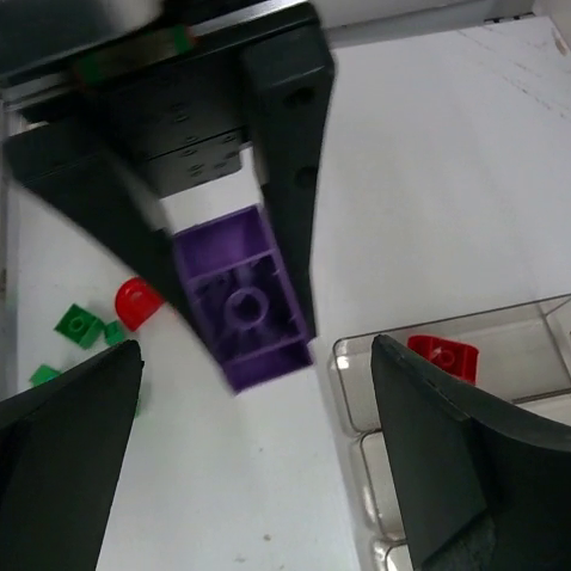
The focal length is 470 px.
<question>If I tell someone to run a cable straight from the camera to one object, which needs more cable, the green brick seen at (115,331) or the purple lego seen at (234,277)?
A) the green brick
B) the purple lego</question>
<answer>A) the green brick</answer>
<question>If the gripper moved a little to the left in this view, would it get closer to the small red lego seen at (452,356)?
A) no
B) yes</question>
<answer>A) no</answer>
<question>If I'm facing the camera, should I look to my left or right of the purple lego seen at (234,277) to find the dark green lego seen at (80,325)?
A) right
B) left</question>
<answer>A) right</answer>
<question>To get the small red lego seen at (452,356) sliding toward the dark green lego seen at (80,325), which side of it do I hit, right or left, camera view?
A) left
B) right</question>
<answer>B) right</answer>
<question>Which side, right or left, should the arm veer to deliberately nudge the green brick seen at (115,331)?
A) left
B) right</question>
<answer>A) left</answer>
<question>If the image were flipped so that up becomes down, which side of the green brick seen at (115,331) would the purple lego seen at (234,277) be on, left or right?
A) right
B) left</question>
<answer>A) right</answer>
